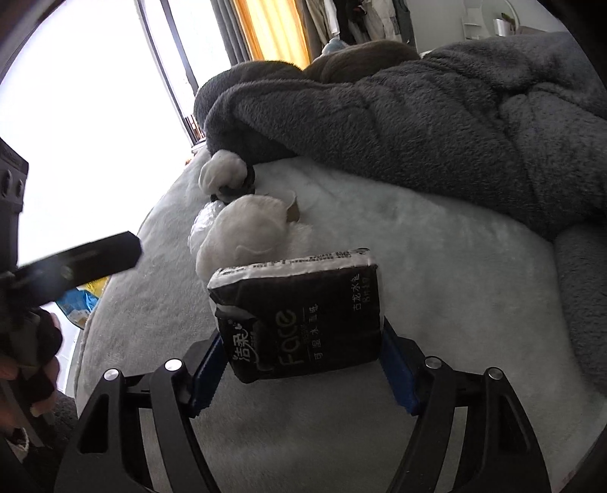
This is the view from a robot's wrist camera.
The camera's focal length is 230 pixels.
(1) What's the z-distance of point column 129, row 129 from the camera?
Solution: 115.4 cm.
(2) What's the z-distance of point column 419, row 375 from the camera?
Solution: 6.7 cm.
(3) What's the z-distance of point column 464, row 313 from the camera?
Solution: 11.4 cm.
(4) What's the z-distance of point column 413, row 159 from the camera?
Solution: 19.7 cm.
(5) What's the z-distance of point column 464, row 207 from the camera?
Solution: 18.3 cm.
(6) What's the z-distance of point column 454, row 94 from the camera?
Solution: 18.6 cm.
